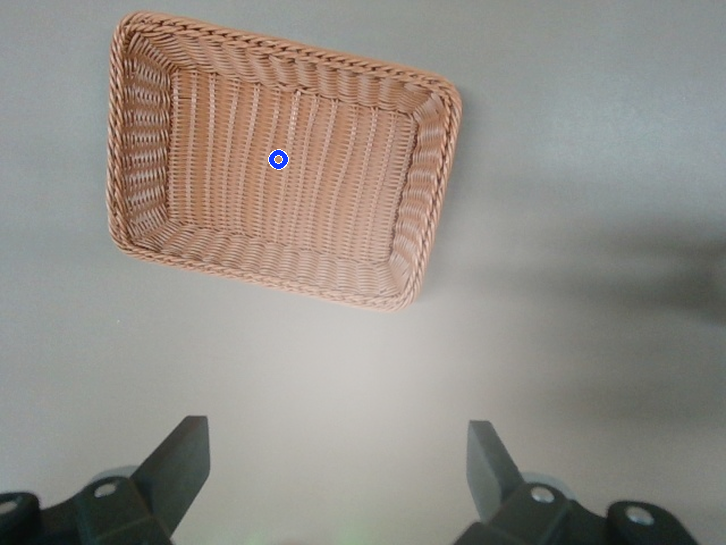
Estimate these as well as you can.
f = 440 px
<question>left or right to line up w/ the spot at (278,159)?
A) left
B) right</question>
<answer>A)</answer>
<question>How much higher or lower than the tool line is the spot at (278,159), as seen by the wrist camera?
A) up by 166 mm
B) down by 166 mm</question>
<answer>A)</answer>
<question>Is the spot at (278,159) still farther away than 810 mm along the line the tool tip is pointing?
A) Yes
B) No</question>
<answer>B)</answer>
